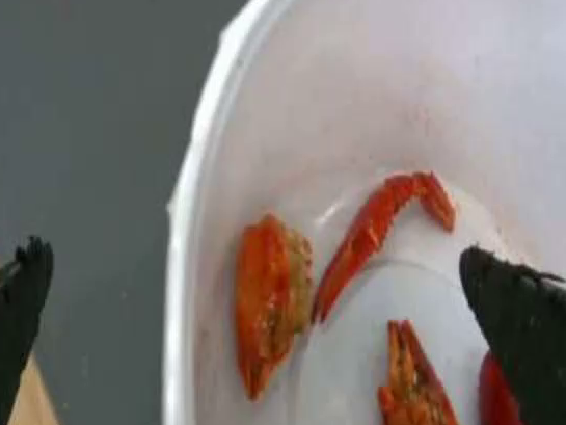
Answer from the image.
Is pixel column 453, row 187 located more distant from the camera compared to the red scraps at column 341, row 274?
Yes
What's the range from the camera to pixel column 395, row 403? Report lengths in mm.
203 mm
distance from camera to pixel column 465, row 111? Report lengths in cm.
23.5 cm
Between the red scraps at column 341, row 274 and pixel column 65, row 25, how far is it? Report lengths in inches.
6.1 in
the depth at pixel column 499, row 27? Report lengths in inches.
8.4 in
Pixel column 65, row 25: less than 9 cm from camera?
No
